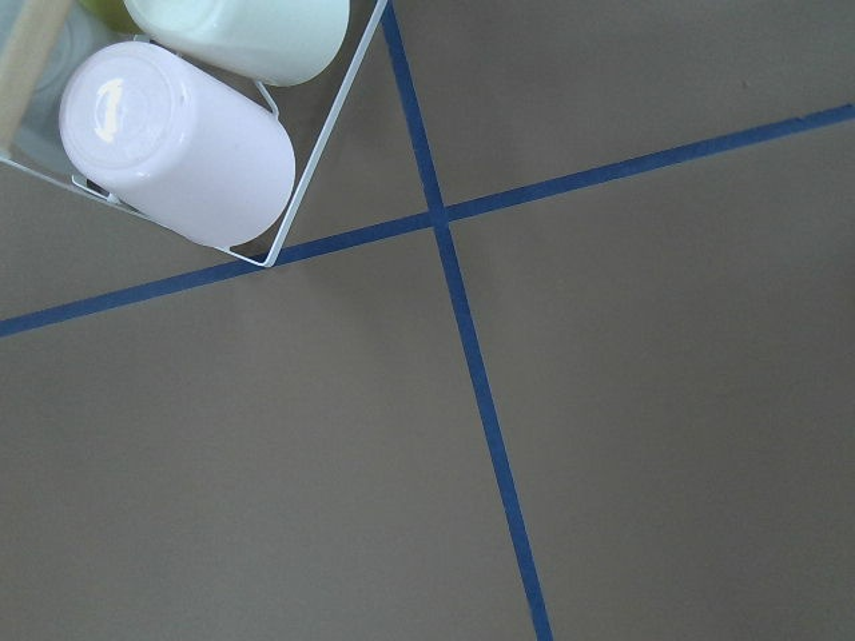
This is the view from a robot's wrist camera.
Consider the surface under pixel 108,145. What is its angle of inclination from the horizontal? 6°
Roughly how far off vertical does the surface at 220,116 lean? 16°
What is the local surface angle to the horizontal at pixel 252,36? 80°
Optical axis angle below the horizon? 89°
